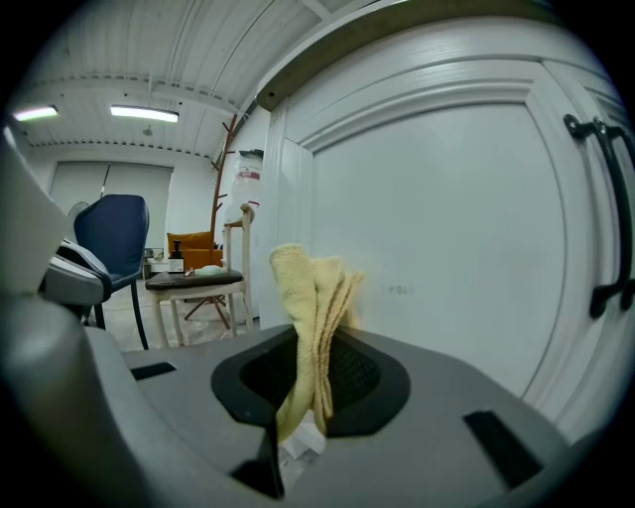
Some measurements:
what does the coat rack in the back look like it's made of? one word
Wood

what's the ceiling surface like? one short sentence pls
It's white with ridges or seams running along it.

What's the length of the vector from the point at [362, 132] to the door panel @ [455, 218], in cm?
Approximately 9.9 centimeters.

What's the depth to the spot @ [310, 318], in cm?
Approximately 8.7 centimeters.

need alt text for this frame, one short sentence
Fisheye wrist view of a folded yellow towel held at a gripper in front of a white cabinet, with chairs in the background.

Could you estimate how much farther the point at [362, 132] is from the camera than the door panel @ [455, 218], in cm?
Approximately 3.7 centimeters.

